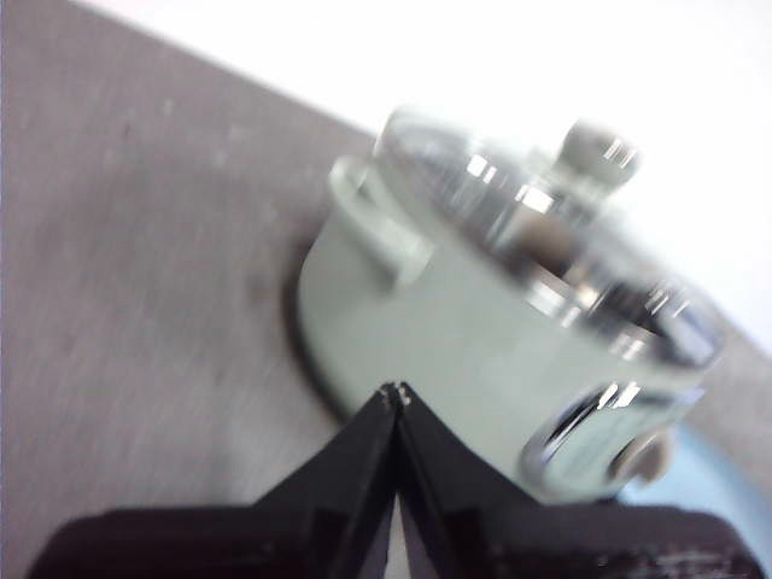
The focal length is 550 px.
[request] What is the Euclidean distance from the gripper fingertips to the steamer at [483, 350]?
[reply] 0.128 metres
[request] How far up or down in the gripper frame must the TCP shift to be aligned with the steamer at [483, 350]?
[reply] 0.043 metres down
